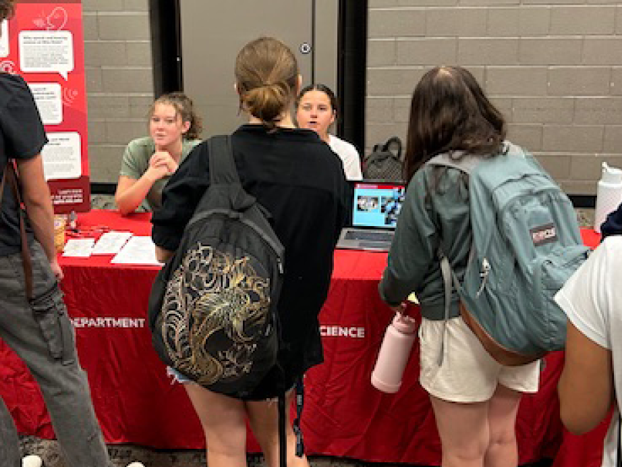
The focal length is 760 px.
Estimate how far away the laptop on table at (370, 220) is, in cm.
247.7
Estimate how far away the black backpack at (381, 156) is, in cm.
313.7
